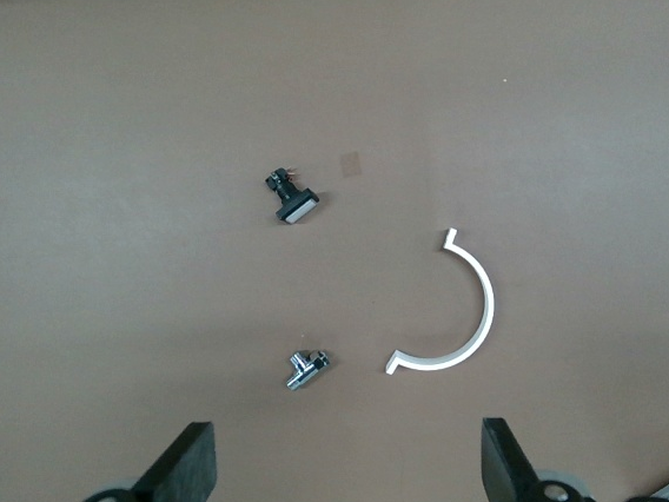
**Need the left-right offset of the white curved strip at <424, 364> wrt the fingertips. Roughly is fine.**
65 mm to the right

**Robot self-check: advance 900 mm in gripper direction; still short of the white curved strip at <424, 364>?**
No

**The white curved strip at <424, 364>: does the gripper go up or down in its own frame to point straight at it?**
Down

